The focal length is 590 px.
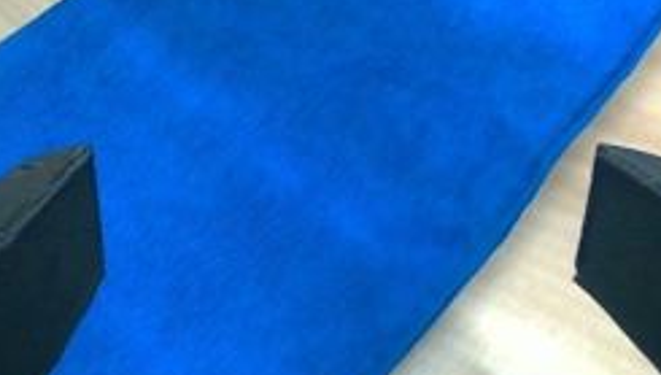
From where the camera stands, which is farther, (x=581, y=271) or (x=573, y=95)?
(x=573, y=95)

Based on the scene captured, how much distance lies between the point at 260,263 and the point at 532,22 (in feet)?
0.379

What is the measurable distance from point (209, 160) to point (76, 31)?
0.070 metres

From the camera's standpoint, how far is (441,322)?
0.484 ft

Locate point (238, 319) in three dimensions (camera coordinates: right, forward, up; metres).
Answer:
(-0.023, 0.145, -0.032)

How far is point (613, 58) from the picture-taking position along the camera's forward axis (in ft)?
0.597

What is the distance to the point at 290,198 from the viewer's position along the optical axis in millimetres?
160

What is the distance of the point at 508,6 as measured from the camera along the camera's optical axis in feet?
0.628

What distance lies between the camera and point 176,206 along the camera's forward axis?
158 millimetres

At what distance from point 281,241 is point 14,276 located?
0.291 ft

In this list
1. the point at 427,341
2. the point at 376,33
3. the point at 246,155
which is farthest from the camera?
the point at 376,33

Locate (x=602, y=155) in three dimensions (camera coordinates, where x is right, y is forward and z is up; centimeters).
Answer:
(4.2, 9.3, 0.5)

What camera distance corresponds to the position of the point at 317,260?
0.152m

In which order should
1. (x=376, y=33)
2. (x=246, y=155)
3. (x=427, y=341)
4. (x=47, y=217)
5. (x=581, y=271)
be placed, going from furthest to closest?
(x=376, y=33) → (x=246, y=155) → (x=427, y=341) → (x=581, y=271) → (x=47, y=217)

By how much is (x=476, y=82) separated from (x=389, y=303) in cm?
7.3

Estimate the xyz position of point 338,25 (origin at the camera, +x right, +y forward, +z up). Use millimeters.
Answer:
(2, 187, 53)

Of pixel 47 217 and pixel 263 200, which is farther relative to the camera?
pixel 263 200

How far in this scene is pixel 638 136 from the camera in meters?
0.173

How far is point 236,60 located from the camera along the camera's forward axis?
0.593 ft

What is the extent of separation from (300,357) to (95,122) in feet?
0.300

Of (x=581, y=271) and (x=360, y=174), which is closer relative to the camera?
(x=581, y=271)

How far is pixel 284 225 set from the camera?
0.156 m

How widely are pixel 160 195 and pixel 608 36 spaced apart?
5.71 inches
